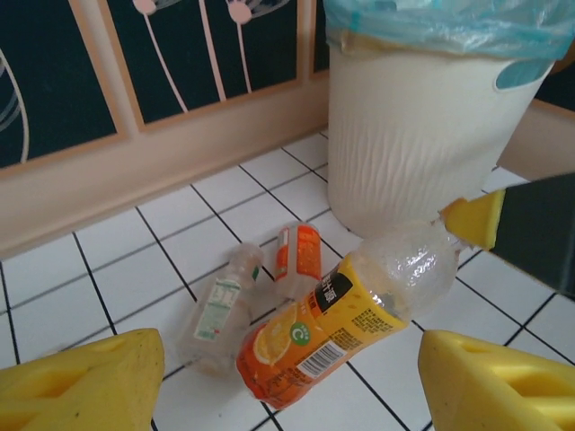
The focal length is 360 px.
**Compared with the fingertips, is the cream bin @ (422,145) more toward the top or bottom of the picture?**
The cream bin @ (422,145) is closer to the top edge than the fingertips.

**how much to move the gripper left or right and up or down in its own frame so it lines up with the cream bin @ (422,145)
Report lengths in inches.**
Move 5.9 in to the right and 1.2 in down.

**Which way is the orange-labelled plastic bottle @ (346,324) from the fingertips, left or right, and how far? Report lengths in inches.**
Estimate: 1.5 in to the right.

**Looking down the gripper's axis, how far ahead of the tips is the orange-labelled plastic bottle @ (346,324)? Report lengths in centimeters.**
10.6 cm in the pointing direction.

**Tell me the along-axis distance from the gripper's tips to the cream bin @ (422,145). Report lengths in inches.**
12.7 in in the pointing direction.

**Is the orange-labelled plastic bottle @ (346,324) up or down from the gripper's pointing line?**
Shift down.

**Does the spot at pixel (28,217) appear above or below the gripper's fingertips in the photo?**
In the photo, the spot at pixel (28,217) is above the gripper's fingertips.

